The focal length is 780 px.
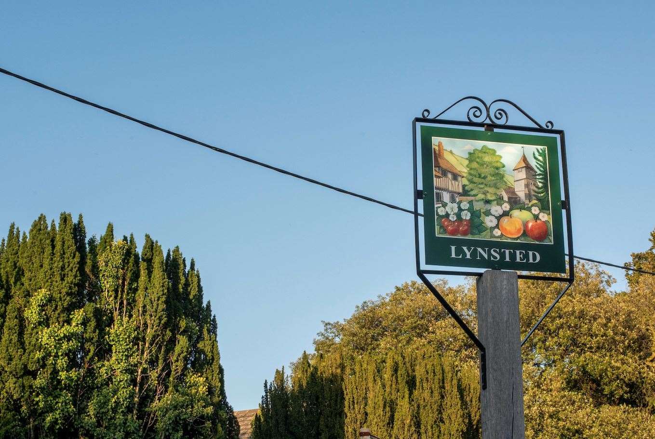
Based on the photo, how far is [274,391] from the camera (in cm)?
2230

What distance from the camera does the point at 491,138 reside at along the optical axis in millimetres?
6625

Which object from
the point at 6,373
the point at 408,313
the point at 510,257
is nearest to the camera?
the point at 510,257

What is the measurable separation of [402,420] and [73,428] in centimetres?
861

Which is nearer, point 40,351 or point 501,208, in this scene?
point 501,208

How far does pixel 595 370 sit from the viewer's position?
28.9 metres

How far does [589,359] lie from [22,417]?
65.1 feet

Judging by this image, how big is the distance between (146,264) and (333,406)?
21.7 feet

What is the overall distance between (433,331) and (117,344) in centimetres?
1600

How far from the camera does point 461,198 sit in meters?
6.43

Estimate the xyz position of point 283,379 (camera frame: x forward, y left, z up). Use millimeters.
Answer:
(22578, 1269, -4646)

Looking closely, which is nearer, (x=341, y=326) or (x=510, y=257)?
(x=510, y=257)

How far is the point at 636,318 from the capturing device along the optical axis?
30.2 metres

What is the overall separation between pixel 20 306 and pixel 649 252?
29520 millimetres

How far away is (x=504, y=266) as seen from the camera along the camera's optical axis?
6340 mm

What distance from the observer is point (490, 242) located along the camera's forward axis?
20.9 feet

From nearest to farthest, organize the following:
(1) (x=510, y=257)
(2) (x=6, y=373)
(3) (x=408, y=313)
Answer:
1. (1) (x=510, y=257)
2. (2) (x=6, y=373)
3. (3) (x=408, y=313)

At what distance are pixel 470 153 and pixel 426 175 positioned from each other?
0.46m

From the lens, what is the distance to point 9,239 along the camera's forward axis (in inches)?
843

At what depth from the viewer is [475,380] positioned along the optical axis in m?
22.6

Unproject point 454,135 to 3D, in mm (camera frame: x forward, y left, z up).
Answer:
(6523, -1060, 705)

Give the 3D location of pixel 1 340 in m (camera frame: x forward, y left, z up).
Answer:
(19.70, 8.24, -3.07)

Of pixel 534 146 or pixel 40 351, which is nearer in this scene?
pixel 534 146
